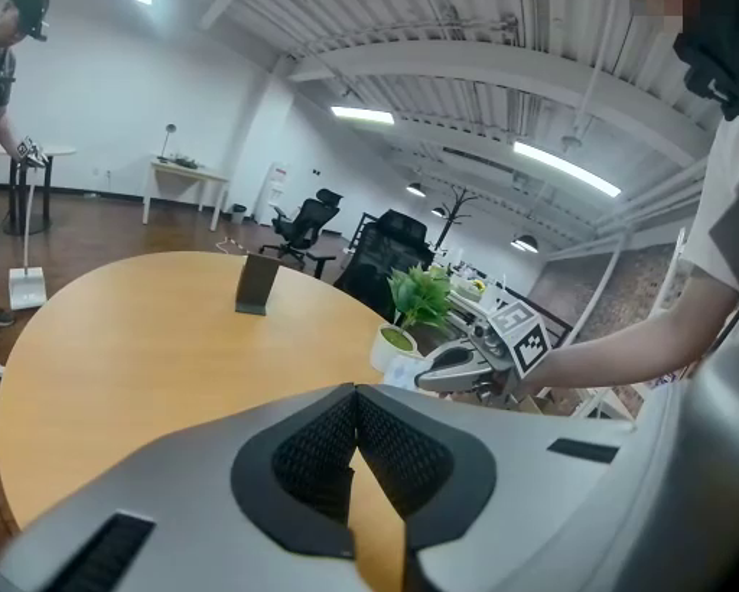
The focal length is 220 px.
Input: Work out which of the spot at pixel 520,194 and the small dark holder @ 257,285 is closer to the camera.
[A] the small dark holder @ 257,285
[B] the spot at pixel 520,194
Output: [A] the small dark holder @ 257,285
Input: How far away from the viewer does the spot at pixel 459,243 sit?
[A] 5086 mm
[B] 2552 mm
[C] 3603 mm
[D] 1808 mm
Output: [A] 5086 mm
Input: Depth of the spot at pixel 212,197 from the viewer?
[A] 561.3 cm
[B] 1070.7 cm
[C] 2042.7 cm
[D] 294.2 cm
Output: [D] 294.2 cm
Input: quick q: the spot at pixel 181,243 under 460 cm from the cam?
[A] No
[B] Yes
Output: [B] Yes
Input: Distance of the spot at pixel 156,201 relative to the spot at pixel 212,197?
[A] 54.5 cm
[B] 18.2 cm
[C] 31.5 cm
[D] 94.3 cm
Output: [D] 94.3 cm
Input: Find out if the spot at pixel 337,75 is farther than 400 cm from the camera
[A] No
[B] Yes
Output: [A] No
